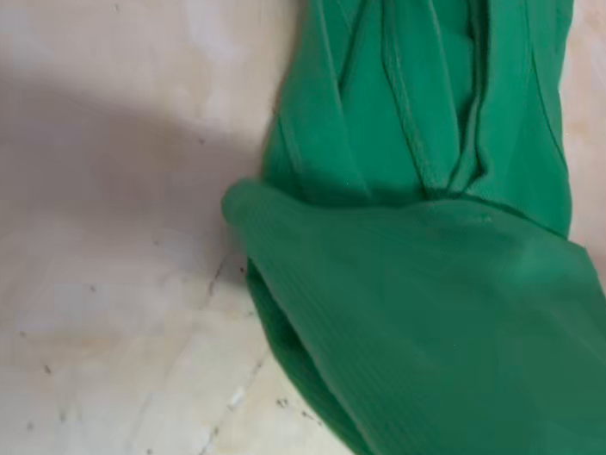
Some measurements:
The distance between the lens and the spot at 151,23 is 22 centimetres.
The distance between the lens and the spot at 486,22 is 26 centimetres.
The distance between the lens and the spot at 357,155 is 23 centimetres.
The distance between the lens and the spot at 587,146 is 32 centimetres.
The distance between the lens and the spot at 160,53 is 22 centimetres.
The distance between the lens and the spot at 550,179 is 27 centimetres.
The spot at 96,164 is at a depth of 21 centimetres.
